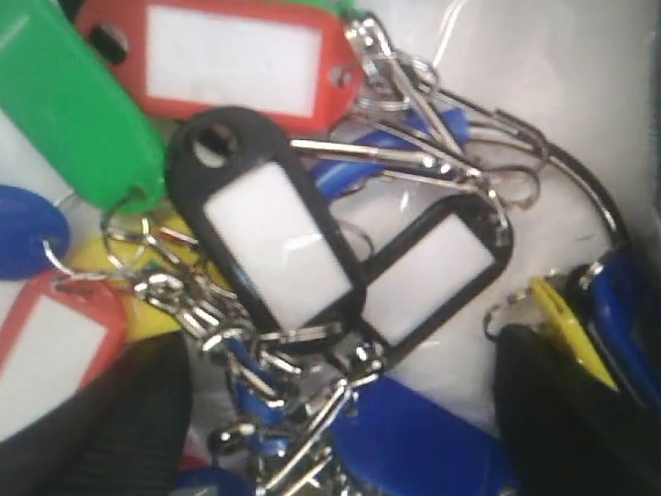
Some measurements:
point (125, 122) depth value = 9 centimetres.
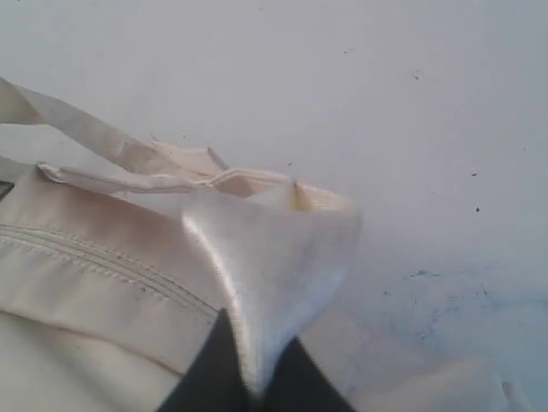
point (479, 270) depth value = 33 centimetres.
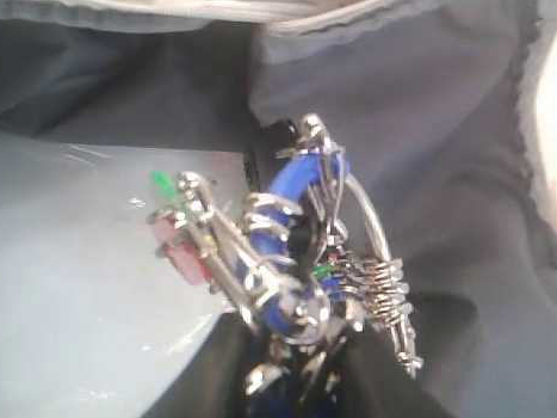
point (444, 146) depth value = 33 centimetres.
